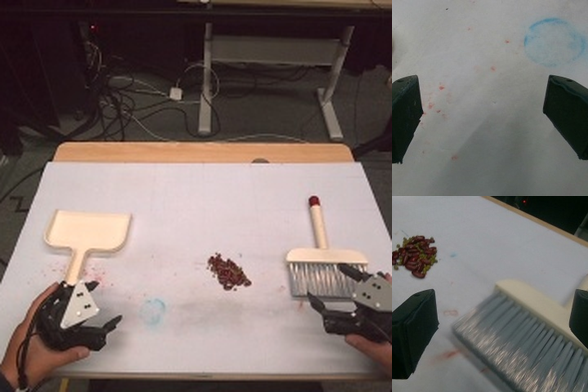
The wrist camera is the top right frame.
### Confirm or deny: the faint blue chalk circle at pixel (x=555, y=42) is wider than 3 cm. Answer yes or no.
Yes

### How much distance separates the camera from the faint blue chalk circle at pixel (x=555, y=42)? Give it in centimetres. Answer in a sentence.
The distance from the camera to the faint blue chalk circle at pixel (x=555, y=42) is 14.1 cm.

